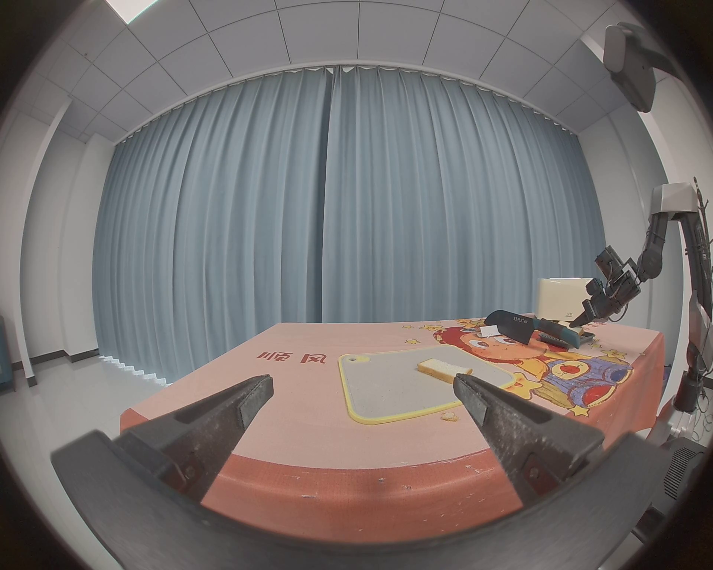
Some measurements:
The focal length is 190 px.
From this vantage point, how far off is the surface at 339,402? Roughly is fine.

Approximately 9 in.

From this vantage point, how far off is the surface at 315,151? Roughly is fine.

Approximately 45 in.

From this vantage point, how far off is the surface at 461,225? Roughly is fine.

Approximately 48 in.

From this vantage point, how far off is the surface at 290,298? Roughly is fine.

Approximately 46 in.

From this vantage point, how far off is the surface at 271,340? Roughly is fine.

Approximately 19 in.

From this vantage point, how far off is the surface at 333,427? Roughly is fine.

Approximately 7 in.

